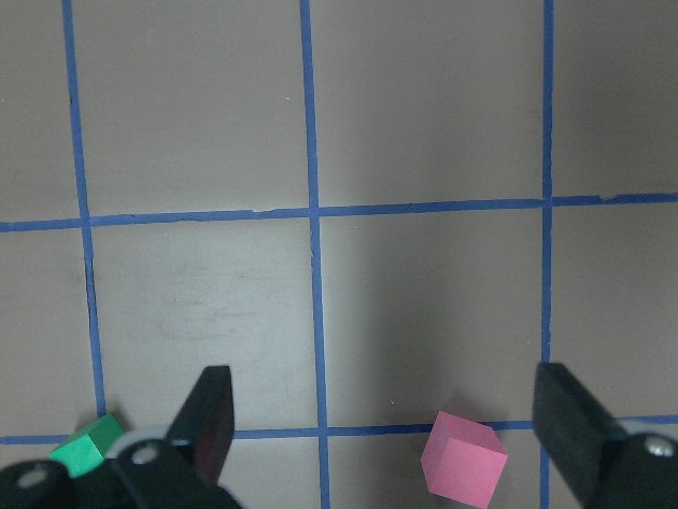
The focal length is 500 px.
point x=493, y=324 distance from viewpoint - 516 mm
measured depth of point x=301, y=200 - 510 mm
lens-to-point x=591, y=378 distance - 517 mm
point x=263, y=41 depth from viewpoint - 499 mm
